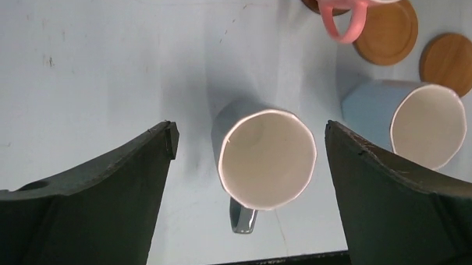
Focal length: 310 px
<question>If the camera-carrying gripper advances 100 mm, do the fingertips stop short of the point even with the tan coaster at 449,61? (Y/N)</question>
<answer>Y.</answer>
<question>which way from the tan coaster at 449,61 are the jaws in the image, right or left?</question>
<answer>left</answer>
